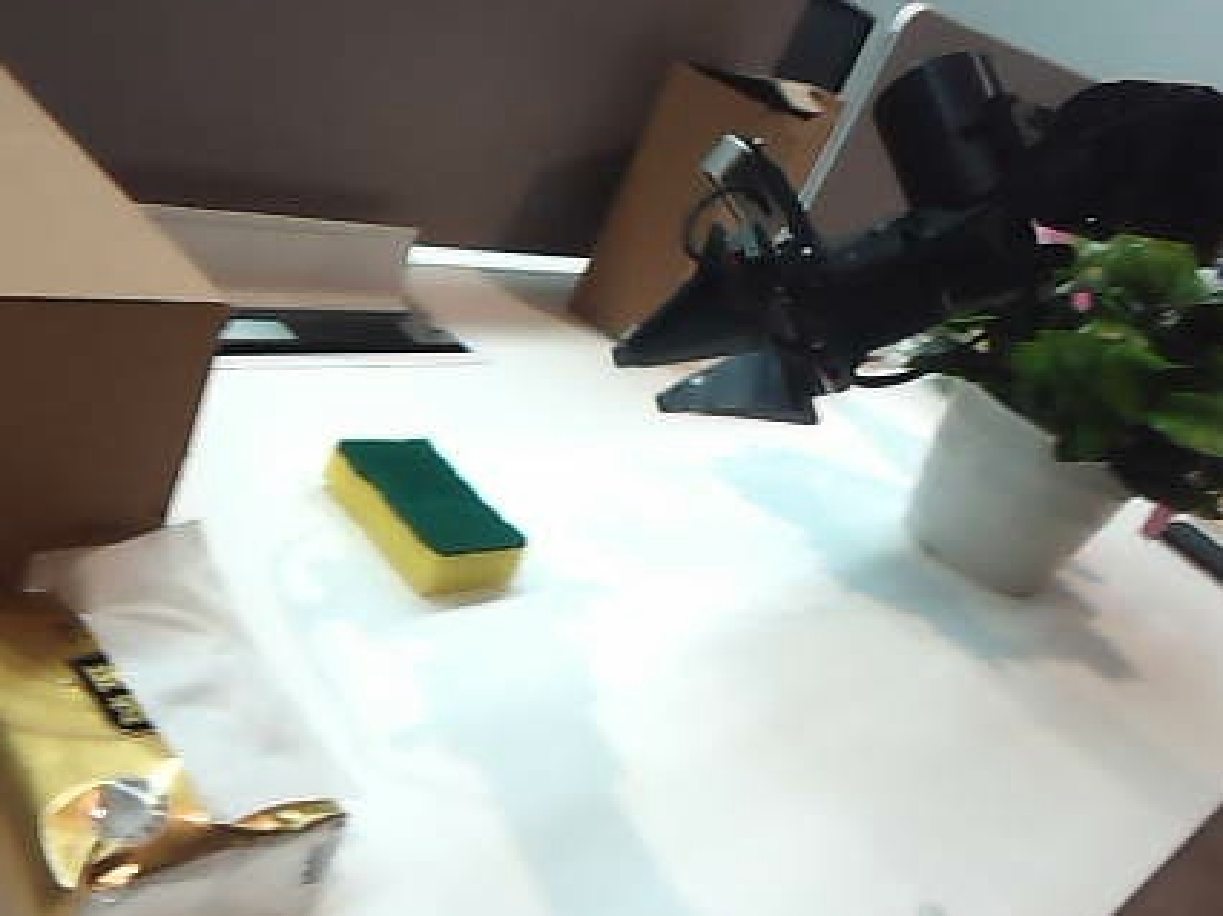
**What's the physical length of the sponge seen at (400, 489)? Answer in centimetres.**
11.6 centimetres

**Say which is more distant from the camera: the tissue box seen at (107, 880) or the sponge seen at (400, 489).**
the sponge

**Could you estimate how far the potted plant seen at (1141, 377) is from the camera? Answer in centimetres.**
87.3 centimetres

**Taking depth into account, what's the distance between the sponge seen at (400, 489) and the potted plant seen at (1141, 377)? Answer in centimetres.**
51.1 centimetres

